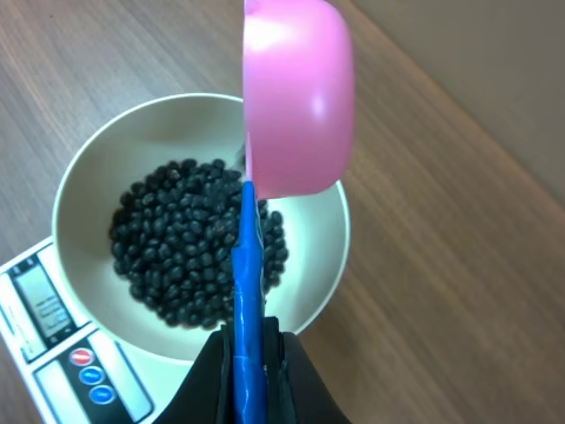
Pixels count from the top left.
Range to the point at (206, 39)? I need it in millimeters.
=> Roughly 407 mm from the viewpoint.
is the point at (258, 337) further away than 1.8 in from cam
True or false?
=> True
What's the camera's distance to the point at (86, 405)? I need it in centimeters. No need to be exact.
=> The point at (86, 405) sits about 24 cm away.
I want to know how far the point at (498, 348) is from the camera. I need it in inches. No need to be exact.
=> Somewhere near 13 in.
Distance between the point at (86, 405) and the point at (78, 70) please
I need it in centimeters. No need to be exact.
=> roughly 30 cm
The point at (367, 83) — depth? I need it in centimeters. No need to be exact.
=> Roughly 42 cm.
